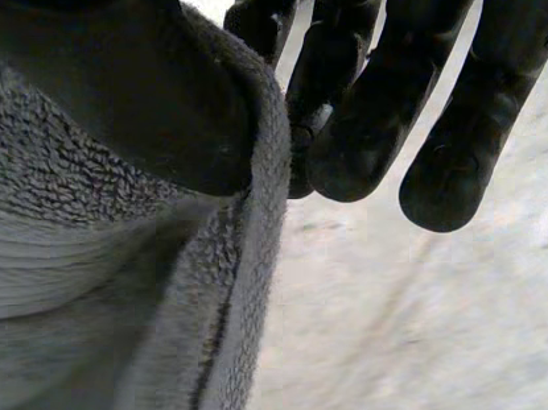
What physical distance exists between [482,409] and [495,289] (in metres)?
0.147

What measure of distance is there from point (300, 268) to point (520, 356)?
285mm

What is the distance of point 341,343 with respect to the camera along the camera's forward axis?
0.612 meters

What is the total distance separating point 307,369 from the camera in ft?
1.973

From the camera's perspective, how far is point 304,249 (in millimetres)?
715

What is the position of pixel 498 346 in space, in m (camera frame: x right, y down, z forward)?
(0.249, 0.156, 0.564)

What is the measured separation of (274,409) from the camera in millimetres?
580

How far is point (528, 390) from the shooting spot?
1.725ft

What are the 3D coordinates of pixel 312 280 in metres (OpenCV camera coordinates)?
(0.050, 0.099, 0.678)

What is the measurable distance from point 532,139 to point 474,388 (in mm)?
378

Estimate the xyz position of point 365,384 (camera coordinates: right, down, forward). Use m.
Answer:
(0.102, 0.202, 0.573)

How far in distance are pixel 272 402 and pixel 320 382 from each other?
0.059m

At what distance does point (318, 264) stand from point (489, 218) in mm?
229

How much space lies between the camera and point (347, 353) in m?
0.601

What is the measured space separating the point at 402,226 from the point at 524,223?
152 mm

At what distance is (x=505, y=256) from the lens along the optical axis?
2.073 feet

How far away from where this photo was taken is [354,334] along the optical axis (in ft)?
2.020

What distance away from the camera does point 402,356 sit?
58.4 cm
